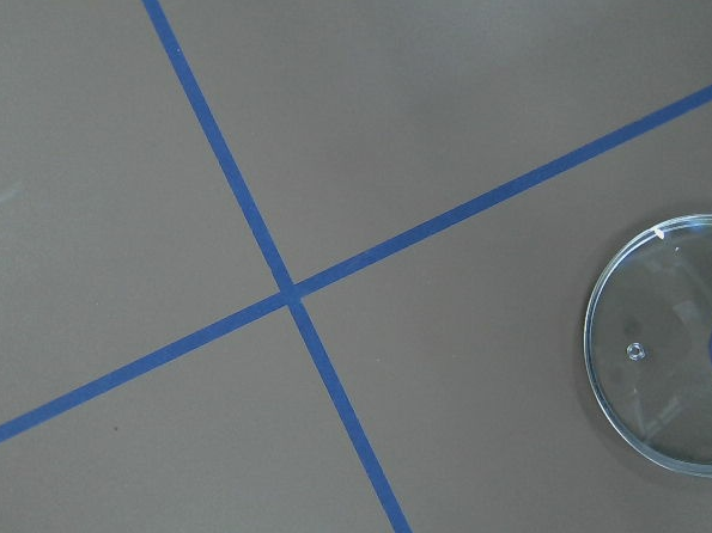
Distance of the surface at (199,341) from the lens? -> 36.4 centimeters
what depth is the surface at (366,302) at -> 36.9 centimeters
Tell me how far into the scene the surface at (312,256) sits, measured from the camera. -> 37.0 centimeters
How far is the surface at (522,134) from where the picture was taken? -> 37.9 centimeters
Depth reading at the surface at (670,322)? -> 37.2 centimeters
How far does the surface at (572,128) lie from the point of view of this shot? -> 38.0 centimeters
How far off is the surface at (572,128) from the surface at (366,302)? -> 18.5 centimeters
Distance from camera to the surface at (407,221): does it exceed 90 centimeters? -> No
